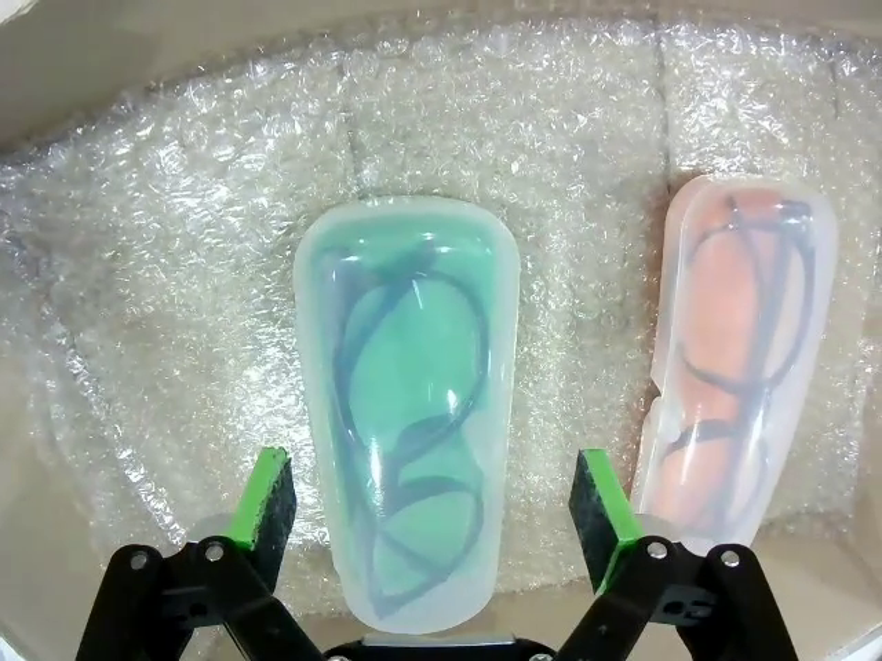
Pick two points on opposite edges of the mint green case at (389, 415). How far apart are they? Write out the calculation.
Actual span ~ 6.8 cm
Edges: (309, 415), (509, 415)
Span in pixels = 509 - 309 = 200 px
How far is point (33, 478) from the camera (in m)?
0.123
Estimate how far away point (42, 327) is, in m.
0.133
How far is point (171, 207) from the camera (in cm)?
13.8
